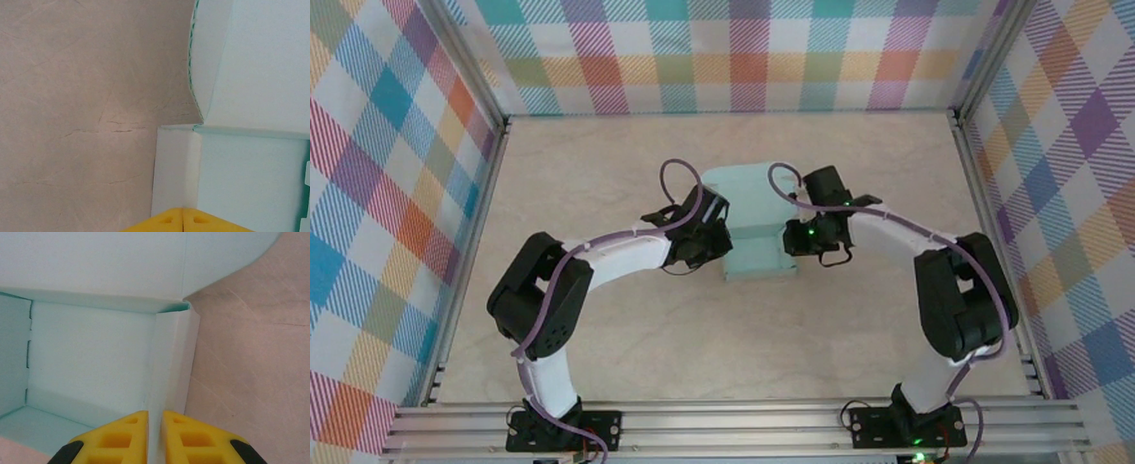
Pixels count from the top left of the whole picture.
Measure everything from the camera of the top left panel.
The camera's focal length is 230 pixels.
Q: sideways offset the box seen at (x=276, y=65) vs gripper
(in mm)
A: Approximately 43 millimeters to the right.
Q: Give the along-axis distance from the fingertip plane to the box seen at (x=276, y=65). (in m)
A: Close to 0.038 meters.
